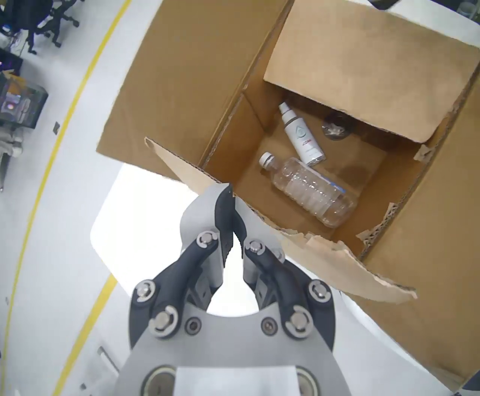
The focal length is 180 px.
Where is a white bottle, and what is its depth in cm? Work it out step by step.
Position in the image: (300, 136)
Opposite edges: (280, 104), (316, 163)
Size in pixels = √((316 − 280)² + (163 − 104)²) = 69 px
Physical size ≈ 13.5 cm
Depth = focal length × physical size ÷ size in pixels = 180 × 13.5 ÷ 69 = 35.2 cm
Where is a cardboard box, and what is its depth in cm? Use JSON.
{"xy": [195, 92], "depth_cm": 21.4}
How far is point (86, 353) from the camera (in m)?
1.507
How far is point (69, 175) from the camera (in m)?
1.641
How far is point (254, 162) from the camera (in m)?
0.392
